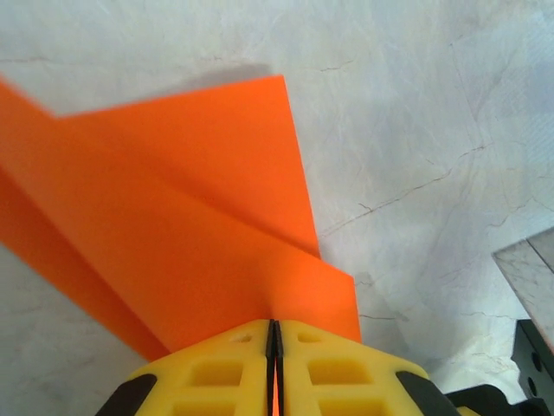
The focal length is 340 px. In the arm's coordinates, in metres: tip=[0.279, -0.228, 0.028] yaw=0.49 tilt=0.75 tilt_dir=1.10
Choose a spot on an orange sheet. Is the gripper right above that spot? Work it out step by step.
Orange sheet: at (119, 208)
Spot straight below the gripper: (251, 325)
Error right in the image ≈ -0.036 m
Error up in the image ≈ 0.036 m
Image right, in the arm's axes = (cos(yaw), sin(yaw)) = (cos(0.49), sin(0.49)) = (0.882, 0.471)
Image up, in the arm's axes = (-sin(yaw), cos(yaw)) = (-0.471, 0.882)
Move = error right × image right + error up × image up = -0.036 × (0.882, 0.471) + 0.036 × (-0.471, 0.882) = (-0.049, 0.015) m
Target = tip + move = (0.279, -0.228) + (-0.049, 0.015) = (0.230, -0.213) m
Distance to move = √((-0.049)² + 0.015²) = 0.051 m
Lined up (within 0.02 m)? 0.051 ≥ 0.02, so no
